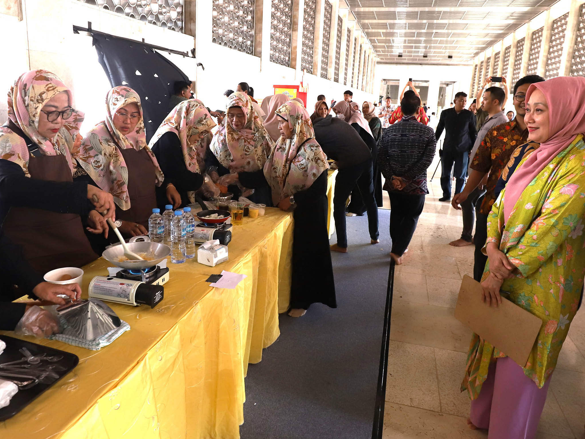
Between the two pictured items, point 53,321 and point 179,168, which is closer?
point 53,321

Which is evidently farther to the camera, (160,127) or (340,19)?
(340,19)

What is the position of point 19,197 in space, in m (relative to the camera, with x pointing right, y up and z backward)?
(-0.95, 0.08, -1.39)

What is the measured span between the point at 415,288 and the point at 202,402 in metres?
2.27

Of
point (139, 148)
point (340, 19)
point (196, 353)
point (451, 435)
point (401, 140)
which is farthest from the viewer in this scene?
point (340, 19)

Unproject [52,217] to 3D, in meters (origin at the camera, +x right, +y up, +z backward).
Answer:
(-0.93, 0.01, -1.54)

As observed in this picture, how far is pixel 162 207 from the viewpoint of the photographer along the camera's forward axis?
8.05 feet

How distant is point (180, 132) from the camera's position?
8.22ft

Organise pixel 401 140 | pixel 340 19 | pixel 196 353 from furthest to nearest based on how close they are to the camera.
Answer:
pixel 340 19 → pixel 401 140 → pixel 196 353

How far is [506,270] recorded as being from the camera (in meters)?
1.51

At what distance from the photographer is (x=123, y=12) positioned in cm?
363

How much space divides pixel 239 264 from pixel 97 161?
88cm

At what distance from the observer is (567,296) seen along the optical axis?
1438 mm

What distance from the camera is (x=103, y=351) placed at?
3.44 feet

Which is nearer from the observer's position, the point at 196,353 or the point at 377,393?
the point at 196,353

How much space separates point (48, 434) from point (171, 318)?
0.48m

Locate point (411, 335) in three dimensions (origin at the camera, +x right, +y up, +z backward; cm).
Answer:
(79, -76, -260)

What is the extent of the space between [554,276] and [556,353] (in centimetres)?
30

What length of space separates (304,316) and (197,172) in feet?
4.04

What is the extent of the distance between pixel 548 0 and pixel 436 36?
5626mm

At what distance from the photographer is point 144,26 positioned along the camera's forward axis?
3.79m

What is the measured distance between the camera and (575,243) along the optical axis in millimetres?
1414

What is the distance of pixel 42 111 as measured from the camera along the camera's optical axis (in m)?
1.50
